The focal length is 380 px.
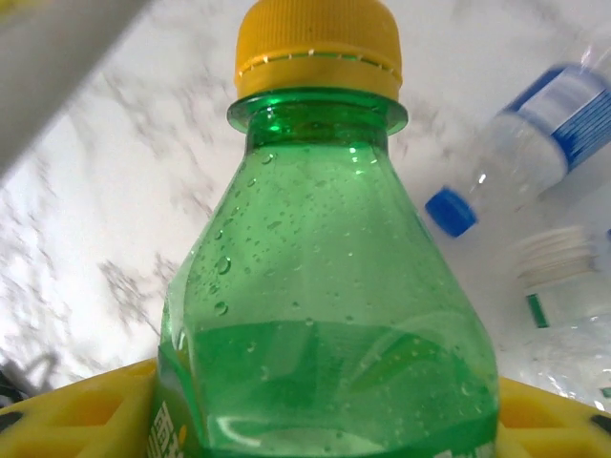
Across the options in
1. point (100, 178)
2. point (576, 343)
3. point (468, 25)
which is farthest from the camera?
point (100, 178)

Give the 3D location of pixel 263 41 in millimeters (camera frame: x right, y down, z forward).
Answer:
(-9, -43, 84)

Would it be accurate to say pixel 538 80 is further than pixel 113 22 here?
No

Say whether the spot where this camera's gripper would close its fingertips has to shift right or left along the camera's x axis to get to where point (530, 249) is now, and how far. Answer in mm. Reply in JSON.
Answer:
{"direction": "right", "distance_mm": 128}

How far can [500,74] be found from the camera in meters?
0.280

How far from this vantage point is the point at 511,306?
0.239m

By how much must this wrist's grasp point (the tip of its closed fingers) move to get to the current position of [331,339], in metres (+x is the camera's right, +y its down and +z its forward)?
(0.004, -0.018, -0.030)

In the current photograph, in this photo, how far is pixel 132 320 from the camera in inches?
11.88

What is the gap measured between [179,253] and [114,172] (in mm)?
111

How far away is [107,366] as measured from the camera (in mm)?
297

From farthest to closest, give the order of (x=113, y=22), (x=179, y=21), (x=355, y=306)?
(x=113, y=22), (x=179, y=21), (x=355, y=306)

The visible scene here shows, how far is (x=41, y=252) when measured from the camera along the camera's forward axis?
1.121 ft

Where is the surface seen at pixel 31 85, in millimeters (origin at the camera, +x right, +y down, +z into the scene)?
(-299, -161, 407)

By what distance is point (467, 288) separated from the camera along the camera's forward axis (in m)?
0.248

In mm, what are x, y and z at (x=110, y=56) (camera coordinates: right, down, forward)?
(-202, -182, 386)

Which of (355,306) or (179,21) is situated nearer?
(355,306)

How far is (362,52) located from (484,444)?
7.9 cm

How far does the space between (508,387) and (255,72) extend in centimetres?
8.6

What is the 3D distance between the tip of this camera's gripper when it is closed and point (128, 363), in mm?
253

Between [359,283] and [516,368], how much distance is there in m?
0.215

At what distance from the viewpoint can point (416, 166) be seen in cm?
27.8

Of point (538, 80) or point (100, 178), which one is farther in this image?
point (100, 178)

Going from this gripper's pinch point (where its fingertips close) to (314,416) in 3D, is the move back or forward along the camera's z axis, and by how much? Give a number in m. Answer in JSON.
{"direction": "back", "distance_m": 0.035}

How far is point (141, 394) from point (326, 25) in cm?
8.4

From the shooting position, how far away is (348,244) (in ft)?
0.239

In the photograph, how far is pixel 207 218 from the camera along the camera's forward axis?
309 mm

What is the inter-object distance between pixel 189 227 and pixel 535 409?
281 millimetres
